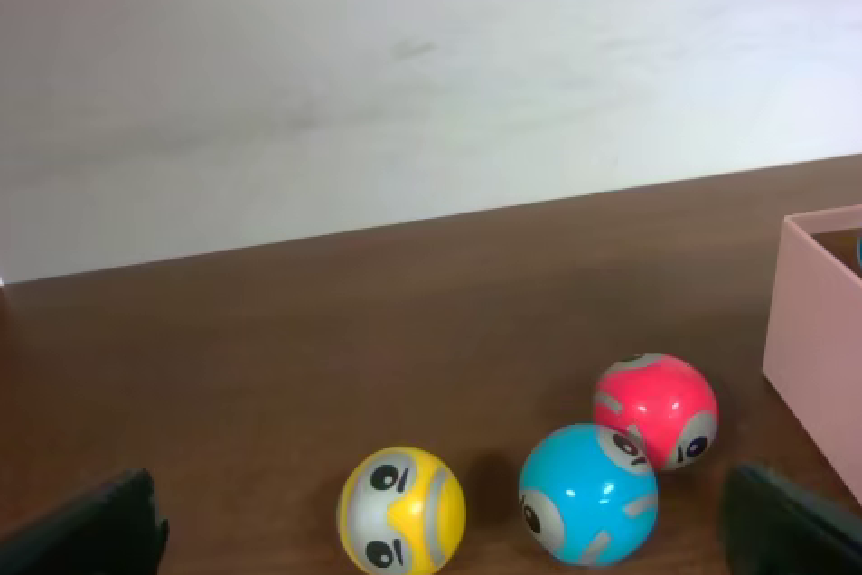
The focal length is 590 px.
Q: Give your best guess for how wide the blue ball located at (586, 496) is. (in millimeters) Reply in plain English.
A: I'd estimate 56 millimetres.
